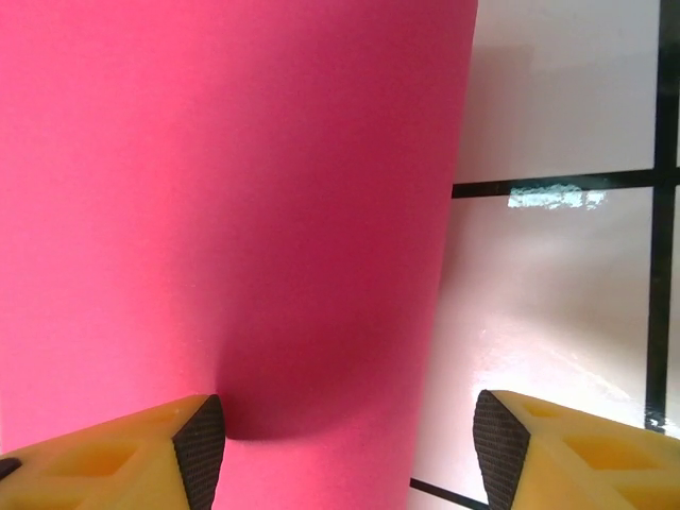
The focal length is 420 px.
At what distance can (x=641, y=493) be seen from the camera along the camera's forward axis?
0.189 ft

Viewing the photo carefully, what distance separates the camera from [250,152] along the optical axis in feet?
0.27

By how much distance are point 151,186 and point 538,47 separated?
0.311ft

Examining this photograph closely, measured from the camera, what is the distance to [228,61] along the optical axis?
0.254ft

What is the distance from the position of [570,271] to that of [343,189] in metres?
0.06

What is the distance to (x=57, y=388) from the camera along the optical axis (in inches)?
4.23

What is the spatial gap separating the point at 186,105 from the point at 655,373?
0.12m

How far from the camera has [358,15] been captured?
7.3 centimetres

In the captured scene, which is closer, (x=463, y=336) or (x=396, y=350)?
(x=396, y=350)

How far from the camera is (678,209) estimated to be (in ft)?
0.29

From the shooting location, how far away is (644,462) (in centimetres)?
6.1

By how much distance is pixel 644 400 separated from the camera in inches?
3.96

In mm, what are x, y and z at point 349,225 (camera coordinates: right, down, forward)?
(2, -7, 84)

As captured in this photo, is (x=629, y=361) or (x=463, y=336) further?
(x=463, y=336)

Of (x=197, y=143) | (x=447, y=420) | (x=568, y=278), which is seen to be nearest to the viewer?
(x=197, y=143)

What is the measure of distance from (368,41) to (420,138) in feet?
0.07

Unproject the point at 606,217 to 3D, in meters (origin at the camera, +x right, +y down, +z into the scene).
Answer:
(0.062, -0.010, 0.097)

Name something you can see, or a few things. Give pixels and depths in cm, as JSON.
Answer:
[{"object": "sheet", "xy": [233, 191], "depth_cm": 8.5}]
